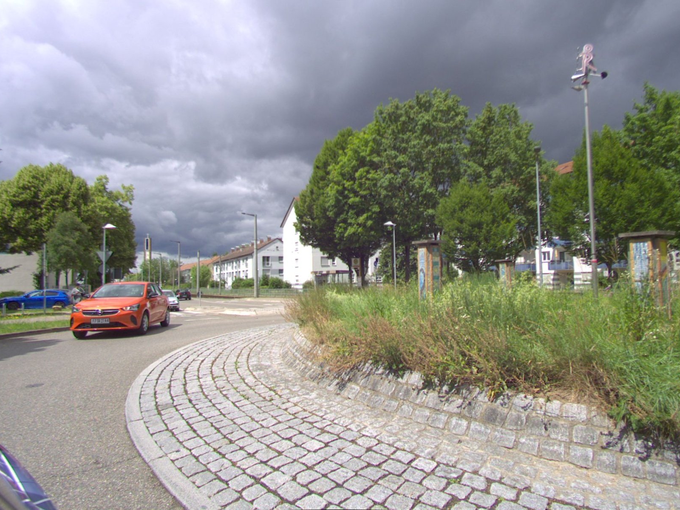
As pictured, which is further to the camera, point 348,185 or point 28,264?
point 28,264

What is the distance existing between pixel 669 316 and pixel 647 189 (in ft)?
64.2

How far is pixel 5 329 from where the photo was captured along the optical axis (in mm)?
11211

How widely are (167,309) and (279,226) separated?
63.1 metres

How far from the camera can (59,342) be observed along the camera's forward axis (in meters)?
9.05

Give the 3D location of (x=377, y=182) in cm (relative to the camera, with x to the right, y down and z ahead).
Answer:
(278, -520, 3148)

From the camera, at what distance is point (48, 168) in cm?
4299

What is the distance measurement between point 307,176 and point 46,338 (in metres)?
28.0

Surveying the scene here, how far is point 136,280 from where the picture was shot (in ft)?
41.8

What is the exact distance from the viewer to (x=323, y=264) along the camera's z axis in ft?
216

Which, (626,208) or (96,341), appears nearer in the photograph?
(96,341)

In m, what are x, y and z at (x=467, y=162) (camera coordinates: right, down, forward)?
(8.11, -5.66, 26.74)

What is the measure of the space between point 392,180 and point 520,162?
7.97 m

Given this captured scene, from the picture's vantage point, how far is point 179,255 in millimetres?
75696

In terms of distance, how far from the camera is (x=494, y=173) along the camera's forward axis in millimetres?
26710

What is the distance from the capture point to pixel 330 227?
120ft

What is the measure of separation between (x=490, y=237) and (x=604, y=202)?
17.7 feet

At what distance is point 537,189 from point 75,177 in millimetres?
43058

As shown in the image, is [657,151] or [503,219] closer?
[503,219]

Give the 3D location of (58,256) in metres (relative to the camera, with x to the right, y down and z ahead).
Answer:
(-24.81, 0.09, 37.65)

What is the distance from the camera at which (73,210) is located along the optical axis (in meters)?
41.7

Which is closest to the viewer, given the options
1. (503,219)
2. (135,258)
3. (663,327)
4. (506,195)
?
(663,327)

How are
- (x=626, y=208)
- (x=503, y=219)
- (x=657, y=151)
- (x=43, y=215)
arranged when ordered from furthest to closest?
(x=43, y=215) > (x=657, y=151) > (x=503, y=219) > (x=626, y=208)
